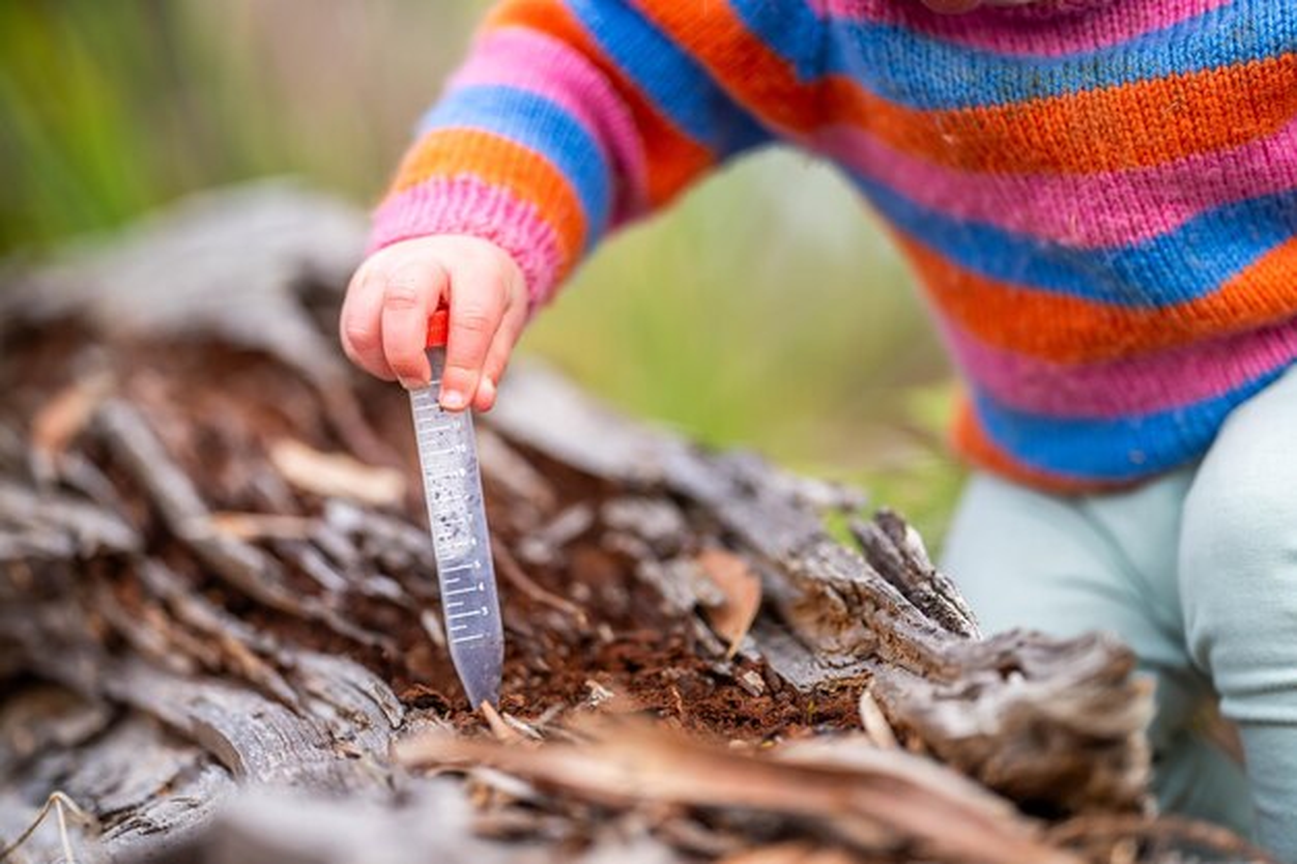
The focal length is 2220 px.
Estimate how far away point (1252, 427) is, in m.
0.577
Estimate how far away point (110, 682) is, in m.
0.680
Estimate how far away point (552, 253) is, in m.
0.607
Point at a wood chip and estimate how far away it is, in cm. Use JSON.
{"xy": [336, 475], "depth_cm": 75.8}
